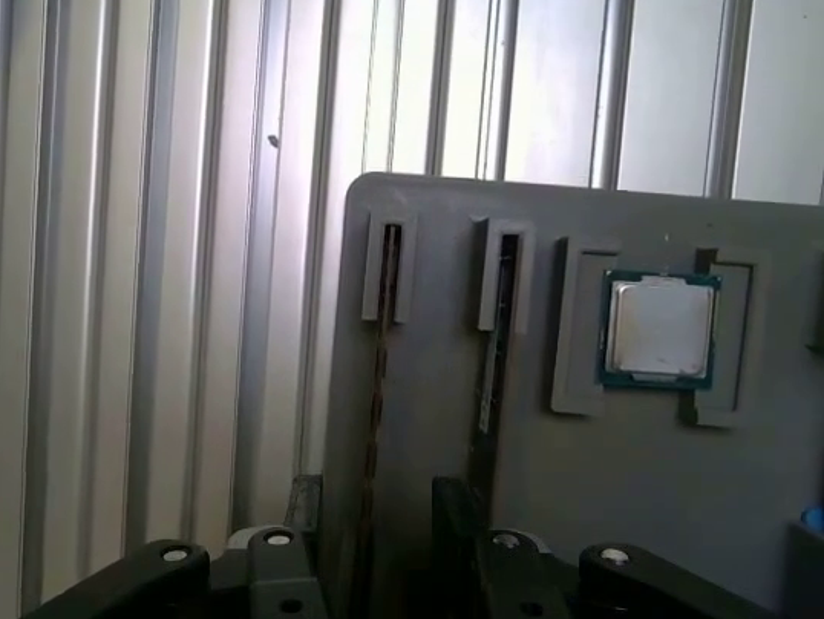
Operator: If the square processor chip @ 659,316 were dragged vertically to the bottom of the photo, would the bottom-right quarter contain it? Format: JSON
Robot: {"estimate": "yes"}
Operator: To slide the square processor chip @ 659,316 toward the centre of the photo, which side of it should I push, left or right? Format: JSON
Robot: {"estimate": "right"}
